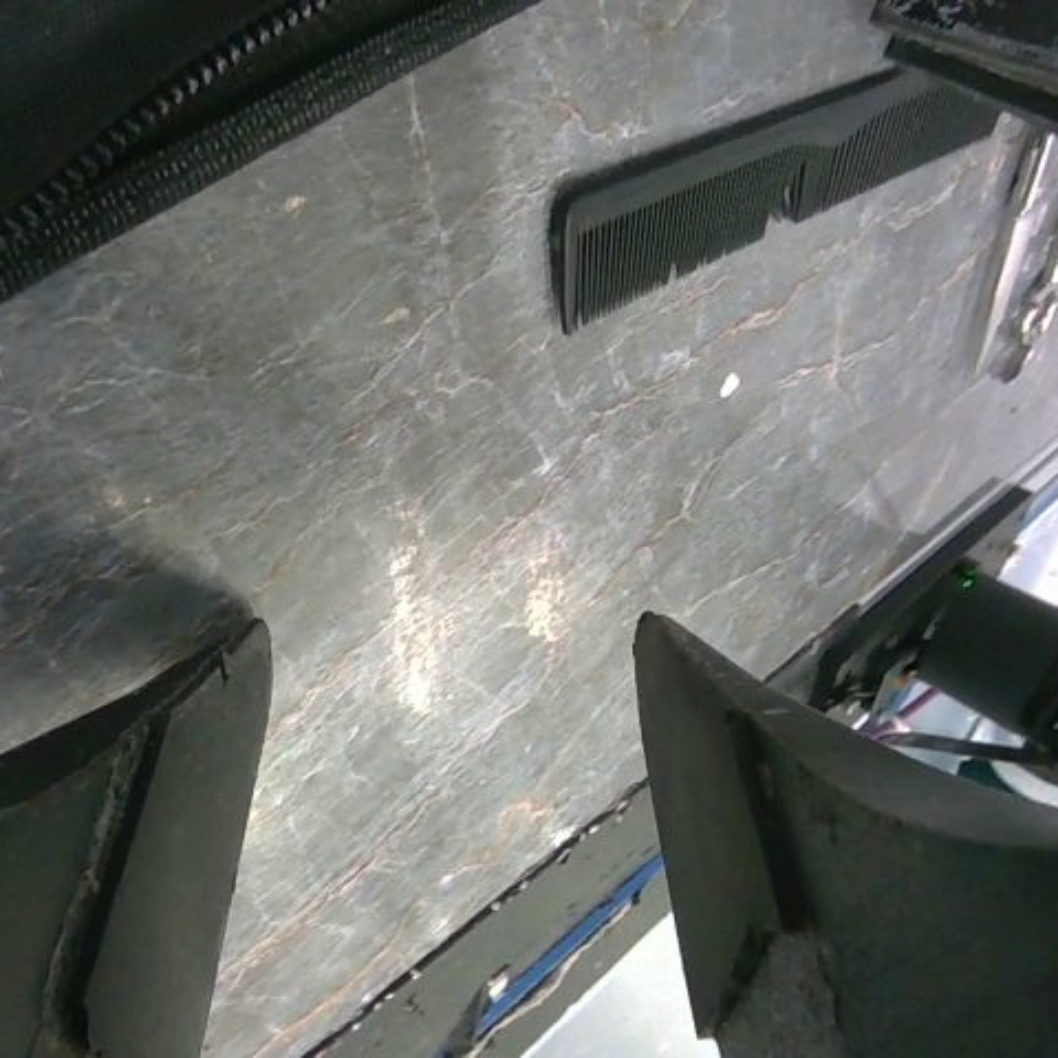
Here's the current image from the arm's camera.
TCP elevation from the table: 24 mm
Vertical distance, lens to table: 111 mm
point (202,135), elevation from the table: 16 mm
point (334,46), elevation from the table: 17 mm
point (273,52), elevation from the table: 17 mm
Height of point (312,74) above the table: 18 mm
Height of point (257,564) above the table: 0 mm
